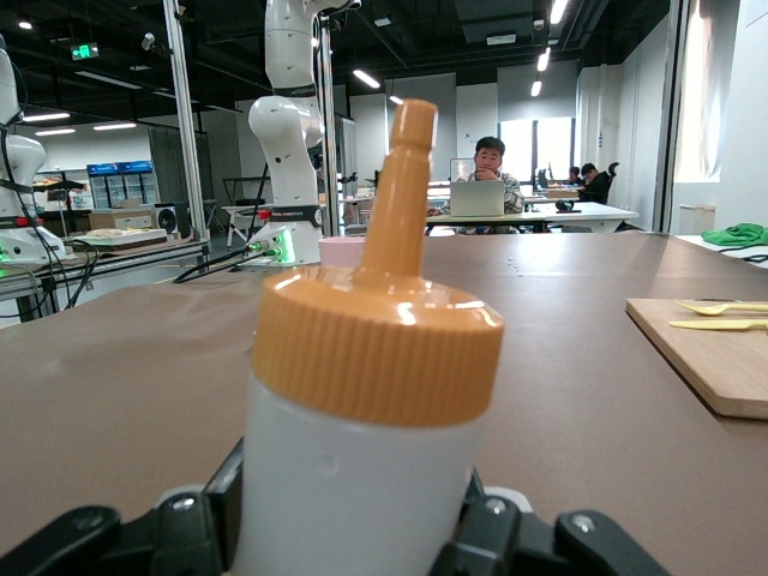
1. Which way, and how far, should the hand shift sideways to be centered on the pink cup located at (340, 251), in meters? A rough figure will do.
0.04 meters to the left
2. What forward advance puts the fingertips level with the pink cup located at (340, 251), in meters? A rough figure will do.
Around 0.40 meters
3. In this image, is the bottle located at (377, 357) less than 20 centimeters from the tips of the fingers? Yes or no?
Yes
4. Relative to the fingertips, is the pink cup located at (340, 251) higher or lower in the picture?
Higher
